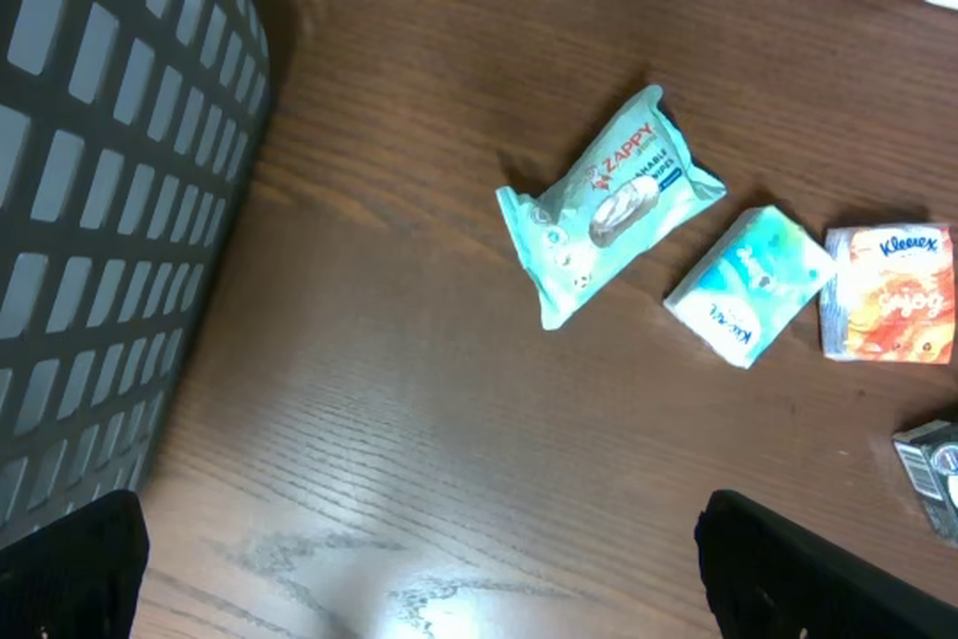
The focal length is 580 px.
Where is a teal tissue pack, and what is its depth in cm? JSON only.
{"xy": [634, 189], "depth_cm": 29.6}
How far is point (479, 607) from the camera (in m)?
0.349
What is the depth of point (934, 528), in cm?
32.6
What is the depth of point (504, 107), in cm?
33.6
